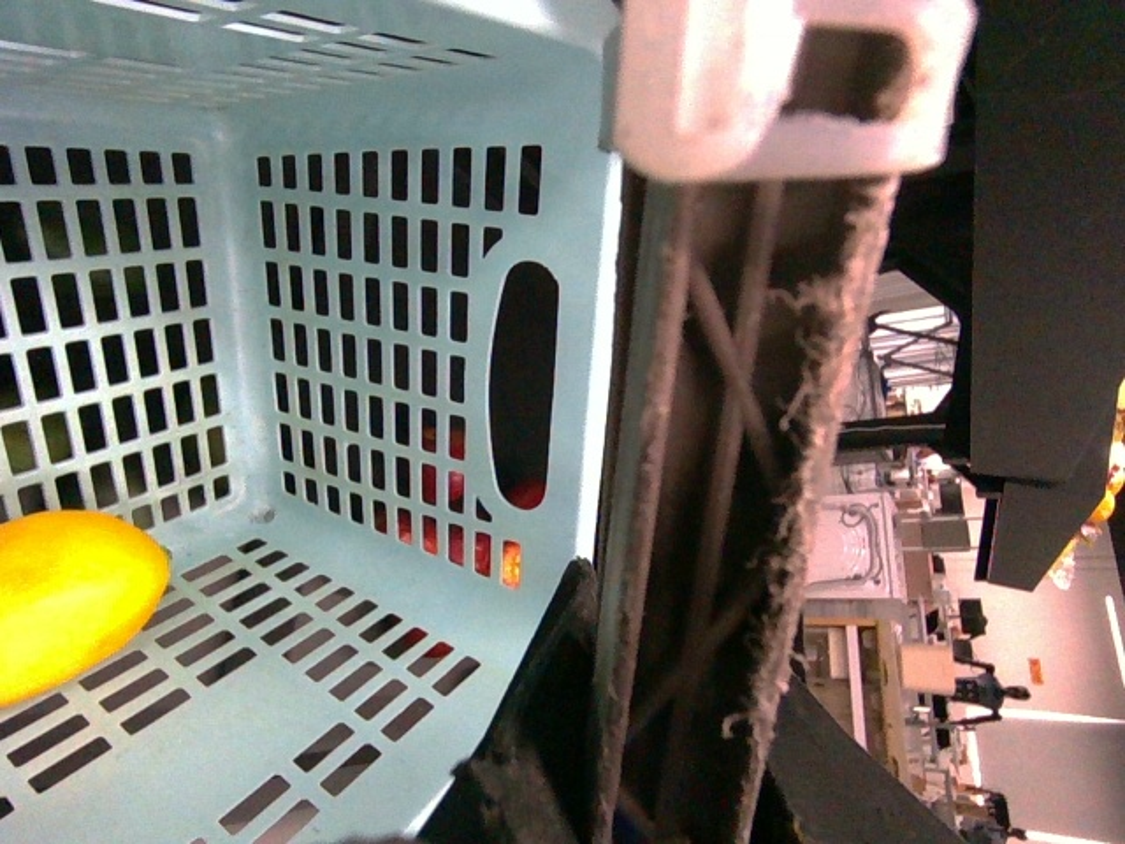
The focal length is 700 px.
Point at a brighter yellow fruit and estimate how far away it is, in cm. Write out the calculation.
Position in the image: (83, 575)
Endpoints: (85, 512), (85, 670)
Span in the image = 670 - 512 = 158 px
Real span: about 5.7 cm
Distance = focal length * real span / span in the image = 700 * 5.7 / 158 = 25.3 cm
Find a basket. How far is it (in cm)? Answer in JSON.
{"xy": [310, 232], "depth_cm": 29.8}
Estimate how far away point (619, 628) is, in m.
0.064
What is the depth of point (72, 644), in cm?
24.4
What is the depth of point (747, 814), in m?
0.062
